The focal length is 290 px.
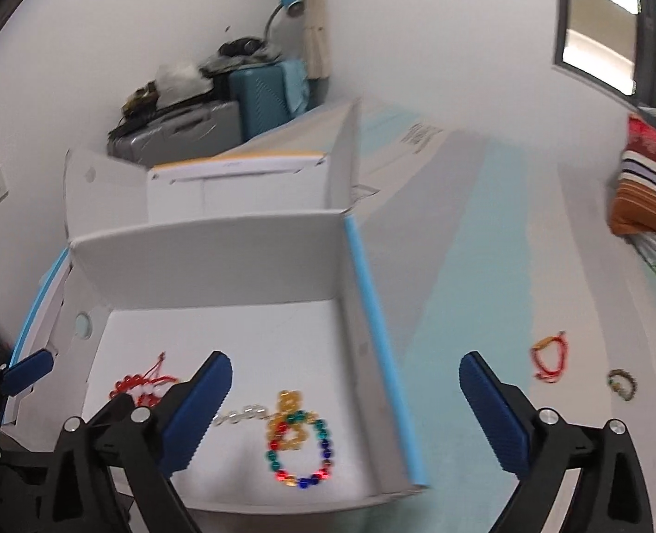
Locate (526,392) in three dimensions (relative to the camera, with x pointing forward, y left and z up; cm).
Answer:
(23.1, -21.2, -13.5)

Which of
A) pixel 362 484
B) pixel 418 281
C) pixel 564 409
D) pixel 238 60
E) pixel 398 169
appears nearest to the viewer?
pixel 362 484

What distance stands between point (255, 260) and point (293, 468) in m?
0.203

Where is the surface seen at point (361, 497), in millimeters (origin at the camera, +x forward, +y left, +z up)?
(175, -23, -188)

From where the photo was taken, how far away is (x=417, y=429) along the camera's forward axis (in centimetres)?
22.0

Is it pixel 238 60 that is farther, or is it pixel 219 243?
pixel 238 60

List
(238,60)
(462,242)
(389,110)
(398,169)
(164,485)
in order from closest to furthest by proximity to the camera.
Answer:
1. (164,485)
2. (462,242)
3. (398,169)
4. (238,60)
5. (389,110)

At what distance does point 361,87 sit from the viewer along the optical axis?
110.9 cm

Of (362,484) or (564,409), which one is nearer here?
(362,484)

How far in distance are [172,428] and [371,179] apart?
25.19 inches

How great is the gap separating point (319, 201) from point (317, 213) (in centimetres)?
23.1

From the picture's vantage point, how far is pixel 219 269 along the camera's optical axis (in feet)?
0.951

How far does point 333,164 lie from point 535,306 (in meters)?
0.376

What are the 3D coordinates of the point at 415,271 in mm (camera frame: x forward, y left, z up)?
(382, -121, -6)

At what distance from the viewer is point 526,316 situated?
12.42 inches

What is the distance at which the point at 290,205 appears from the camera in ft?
1.570

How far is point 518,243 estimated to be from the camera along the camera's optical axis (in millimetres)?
457

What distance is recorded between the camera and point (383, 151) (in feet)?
2.570

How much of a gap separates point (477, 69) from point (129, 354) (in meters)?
1.329

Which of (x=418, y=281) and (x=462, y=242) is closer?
(x=418, y=281)

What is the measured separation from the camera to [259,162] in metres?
0.463

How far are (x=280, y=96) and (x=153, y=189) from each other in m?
0.775

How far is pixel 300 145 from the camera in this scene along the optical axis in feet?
2.589
